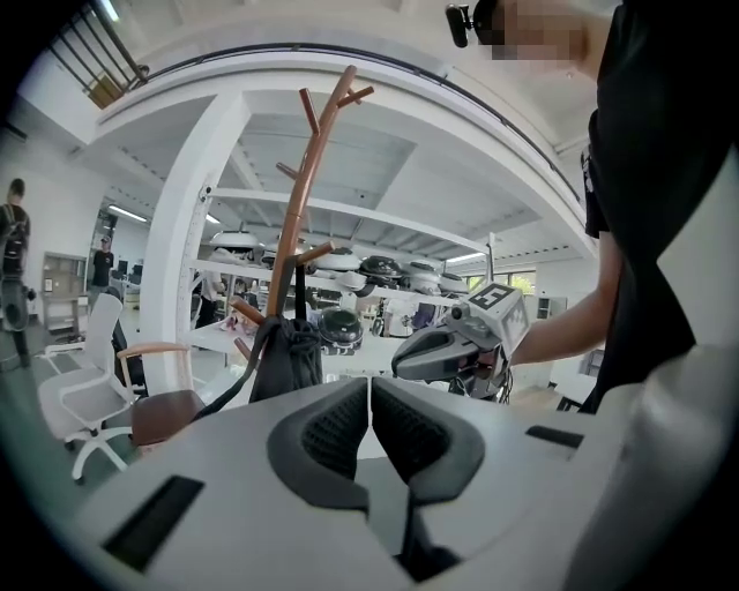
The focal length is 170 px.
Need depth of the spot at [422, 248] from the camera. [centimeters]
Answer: The spot at [422, 248] sits about 146.0 centimeters away.
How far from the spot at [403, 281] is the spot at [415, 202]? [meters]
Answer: Around 1.918 meters, point to point.
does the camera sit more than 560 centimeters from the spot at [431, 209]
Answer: no
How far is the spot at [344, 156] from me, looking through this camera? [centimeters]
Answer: Depth: 170.4 centimeters.
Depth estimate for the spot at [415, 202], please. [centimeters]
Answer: The camera is 248.0 centimeters from the spot at [415, 202].
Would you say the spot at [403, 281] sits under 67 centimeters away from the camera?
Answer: no
